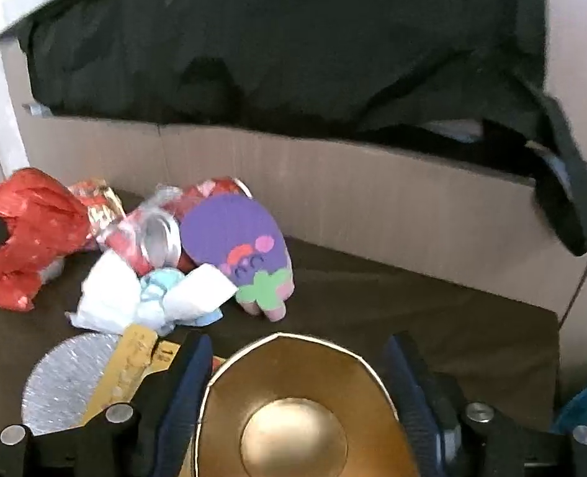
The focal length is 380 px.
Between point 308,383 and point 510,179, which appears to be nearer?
point 308,383

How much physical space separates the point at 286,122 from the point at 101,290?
0.198 m

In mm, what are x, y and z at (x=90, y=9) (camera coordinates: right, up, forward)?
(-237, 267, 340)

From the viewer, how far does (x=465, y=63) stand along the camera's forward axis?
202 millimetres

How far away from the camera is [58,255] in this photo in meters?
0.233

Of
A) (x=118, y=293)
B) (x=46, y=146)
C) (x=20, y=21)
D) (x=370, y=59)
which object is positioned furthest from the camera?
(x=46, y=146)

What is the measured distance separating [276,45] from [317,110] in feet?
0.196

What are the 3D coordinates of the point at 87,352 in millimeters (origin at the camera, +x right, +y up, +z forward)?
(-146, -80, 233)

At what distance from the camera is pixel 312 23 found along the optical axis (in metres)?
0.241

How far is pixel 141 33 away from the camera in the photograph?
314 millimetres

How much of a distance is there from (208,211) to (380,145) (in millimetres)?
146

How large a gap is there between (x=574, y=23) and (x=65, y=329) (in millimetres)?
435

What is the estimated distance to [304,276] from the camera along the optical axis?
0.319m

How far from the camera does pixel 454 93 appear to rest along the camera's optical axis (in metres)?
0.218

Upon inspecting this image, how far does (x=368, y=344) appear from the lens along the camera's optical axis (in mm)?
256

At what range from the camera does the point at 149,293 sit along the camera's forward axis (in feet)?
0.862

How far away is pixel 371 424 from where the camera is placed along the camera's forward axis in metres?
0.109

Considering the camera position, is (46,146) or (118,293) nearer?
(118,293)

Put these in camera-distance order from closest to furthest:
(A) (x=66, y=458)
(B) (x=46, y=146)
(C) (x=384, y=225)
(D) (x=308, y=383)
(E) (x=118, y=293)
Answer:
(A) (x=66, y=458)
(D) (x=308, y=383)
(E) (x=118, y=293)
(C) (x=384, y=225)
(B) (x=46, y=146)

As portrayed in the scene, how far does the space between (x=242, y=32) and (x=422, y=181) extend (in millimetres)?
181

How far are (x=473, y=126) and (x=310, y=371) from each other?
0.676 feet

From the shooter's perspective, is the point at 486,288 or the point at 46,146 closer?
the point at 486,288

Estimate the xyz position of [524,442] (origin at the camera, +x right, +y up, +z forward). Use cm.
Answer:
(4.9, -4.3, 6.1)
